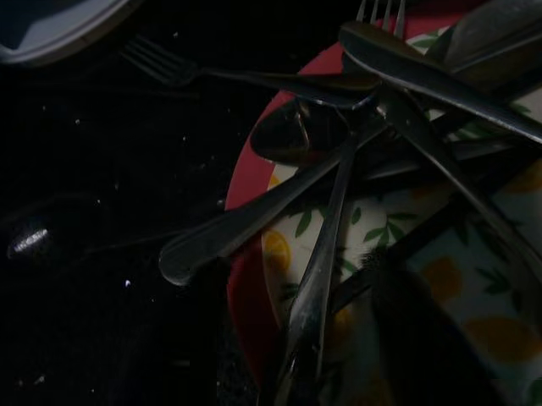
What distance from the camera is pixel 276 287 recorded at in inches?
5.12

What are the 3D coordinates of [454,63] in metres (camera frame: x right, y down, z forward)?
(0.074, -0.058, 0.142)

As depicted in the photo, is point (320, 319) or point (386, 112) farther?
point (386, 112)

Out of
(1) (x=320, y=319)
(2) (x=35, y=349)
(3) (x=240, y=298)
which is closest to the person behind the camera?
(1) (x=320, y=319)

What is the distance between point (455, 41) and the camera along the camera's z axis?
0.478 ft

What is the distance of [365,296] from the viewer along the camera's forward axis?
12.2 cm

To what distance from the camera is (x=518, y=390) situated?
10.1cm

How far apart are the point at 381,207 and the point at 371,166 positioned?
0.02 meters

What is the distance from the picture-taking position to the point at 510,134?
0.12m

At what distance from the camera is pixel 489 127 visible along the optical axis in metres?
0.13

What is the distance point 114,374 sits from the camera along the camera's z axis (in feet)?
0.51

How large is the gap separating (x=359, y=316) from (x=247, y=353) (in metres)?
0.04

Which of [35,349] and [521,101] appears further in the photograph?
[35,349]

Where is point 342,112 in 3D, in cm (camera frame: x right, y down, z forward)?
(2.7, -3.7, 13.8)

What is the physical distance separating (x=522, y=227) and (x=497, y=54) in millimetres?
70

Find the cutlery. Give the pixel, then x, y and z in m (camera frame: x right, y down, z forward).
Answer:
(322, 254), at (0.014, 0.015, 0.105)

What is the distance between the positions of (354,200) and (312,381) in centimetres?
6.7

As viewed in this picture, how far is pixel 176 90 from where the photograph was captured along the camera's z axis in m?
0.22
